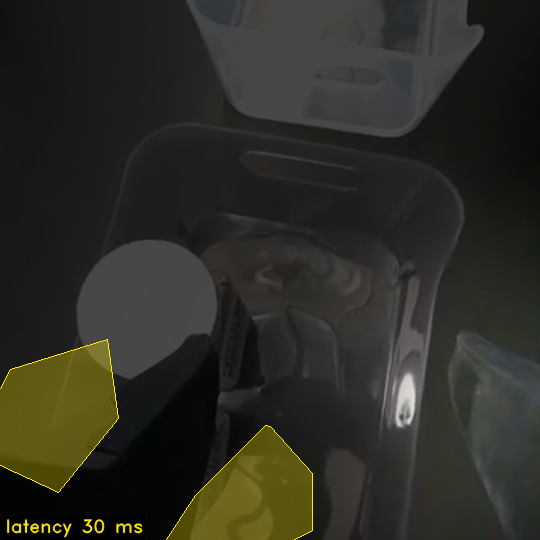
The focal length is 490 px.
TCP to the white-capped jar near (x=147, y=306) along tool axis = 4.9 cm.
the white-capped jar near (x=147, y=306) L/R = Left.
